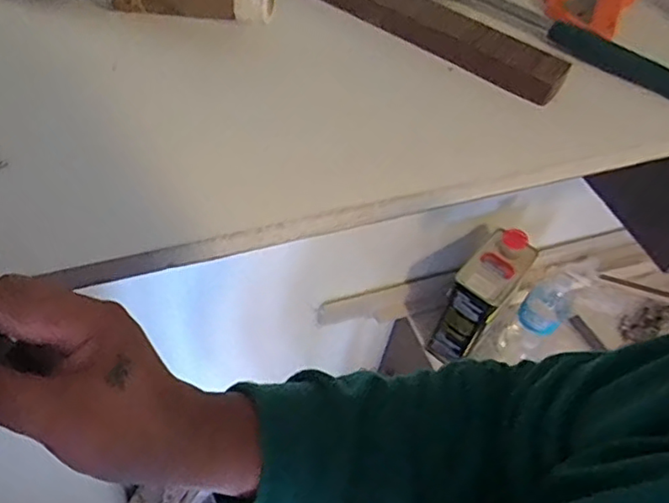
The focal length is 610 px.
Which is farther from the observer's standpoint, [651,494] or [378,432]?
[378,432]

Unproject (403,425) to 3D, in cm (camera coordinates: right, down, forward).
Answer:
(3.9, 9.9, 35.6)

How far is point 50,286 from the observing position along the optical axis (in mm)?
298

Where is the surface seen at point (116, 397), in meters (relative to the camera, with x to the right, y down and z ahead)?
(-0.096, 0.064, 0.266)

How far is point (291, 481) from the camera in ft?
1.063

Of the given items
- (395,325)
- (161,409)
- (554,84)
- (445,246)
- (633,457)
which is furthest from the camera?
(395,325)

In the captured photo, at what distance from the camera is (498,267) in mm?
1068

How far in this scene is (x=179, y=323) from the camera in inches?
45.44

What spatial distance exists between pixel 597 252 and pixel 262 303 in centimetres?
70.0

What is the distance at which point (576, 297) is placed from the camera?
1.302 metres

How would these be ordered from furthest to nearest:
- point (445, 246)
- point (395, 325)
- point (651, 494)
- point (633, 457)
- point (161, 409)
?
point (395, 325) > point (445, 246) > point (161, 409) > point (633, 457) > point (651, 494)

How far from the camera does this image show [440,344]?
117.8cm

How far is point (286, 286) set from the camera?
1.171m

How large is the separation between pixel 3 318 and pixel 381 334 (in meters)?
1.064

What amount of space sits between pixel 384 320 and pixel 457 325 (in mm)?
175

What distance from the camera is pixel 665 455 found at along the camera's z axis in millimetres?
238

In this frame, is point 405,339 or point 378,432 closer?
point 378,432

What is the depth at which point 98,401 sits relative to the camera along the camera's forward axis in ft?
0.863

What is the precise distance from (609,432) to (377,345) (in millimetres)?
1040

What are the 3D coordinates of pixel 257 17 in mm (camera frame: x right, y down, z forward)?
(-57, -171, 439)

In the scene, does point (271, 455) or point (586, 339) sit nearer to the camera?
point (271, 455)

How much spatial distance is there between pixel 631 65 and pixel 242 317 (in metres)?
0.867

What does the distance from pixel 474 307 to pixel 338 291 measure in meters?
0.271
